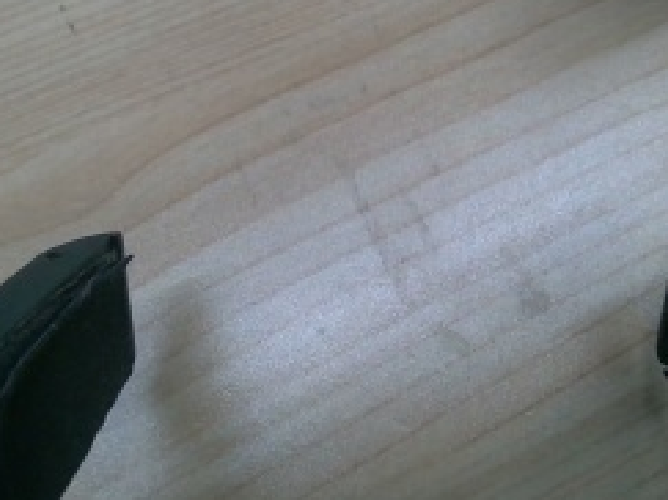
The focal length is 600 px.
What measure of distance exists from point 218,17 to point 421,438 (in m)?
0.099

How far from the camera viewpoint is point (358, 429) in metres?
0.107

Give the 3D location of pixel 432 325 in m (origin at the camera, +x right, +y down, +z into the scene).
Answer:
(0.018, 0.014, 0.111)

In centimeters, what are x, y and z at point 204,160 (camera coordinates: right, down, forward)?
(-2.7, -1.9, 12.3)

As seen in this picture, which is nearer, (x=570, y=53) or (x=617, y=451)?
(x=617, y=451)

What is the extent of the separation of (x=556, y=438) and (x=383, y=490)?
0.031 meters

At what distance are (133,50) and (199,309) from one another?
0.062 meters

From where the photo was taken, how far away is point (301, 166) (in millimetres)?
121

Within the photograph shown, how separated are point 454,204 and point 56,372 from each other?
7.7 cm

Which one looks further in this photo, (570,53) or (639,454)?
(570,53)

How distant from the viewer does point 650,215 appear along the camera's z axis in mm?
113

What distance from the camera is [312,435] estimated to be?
107 mm

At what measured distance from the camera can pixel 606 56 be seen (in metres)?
0.124

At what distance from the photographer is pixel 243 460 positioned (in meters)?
0.107

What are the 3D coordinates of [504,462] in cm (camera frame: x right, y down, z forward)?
(2.9, 3.6, 10.3)

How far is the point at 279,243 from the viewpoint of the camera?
0.117m

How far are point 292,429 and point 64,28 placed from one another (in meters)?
0.103

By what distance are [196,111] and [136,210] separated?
25 mm

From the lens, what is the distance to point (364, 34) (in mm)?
129

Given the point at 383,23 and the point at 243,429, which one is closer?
the point at 243,429

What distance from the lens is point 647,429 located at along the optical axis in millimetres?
103
